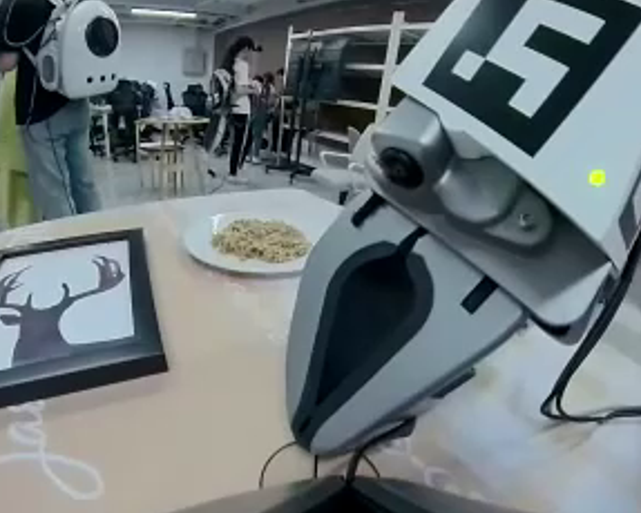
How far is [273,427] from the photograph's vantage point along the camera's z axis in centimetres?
15.4

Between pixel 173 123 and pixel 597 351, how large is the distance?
3.424 meters

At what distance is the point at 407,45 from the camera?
3587mm

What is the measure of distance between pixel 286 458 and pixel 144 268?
7.83 inches

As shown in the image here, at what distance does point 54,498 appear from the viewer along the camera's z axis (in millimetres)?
100

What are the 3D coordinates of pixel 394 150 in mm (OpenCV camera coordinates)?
(28, -41, 127)

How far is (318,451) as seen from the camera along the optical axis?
13.0 centimetres

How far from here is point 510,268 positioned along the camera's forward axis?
113 mm

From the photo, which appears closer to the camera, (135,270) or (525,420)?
(525,420)

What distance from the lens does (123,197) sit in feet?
9.893

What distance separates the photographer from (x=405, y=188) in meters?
0.134

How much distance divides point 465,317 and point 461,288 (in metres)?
0.011

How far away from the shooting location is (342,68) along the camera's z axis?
12.463 ft

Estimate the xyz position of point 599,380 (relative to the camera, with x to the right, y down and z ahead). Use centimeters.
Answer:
(22.2, 9.1, 20.3)

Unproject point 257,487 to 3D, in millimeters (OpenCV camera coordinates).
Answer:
(-29, 99, 123)

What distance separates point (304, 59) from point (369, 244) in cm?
445.1

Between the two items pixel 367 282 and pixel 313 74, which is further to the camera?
pixel 313 74

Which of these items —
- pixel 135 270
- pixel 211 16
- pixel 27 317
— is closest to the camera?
pixel 27 317

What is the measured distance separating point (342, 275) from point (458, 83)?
91mm

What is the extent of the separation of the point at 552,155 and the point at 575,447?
0.173 meters

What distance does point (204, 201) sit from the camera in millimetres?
466

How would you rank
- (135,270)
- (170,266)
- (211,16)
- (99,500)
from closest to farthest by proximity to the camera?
1. (99,500)
2. (135,270)
3. (170,266)
4. (211,16)

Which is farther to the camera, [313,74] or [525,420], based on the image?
[313,74]
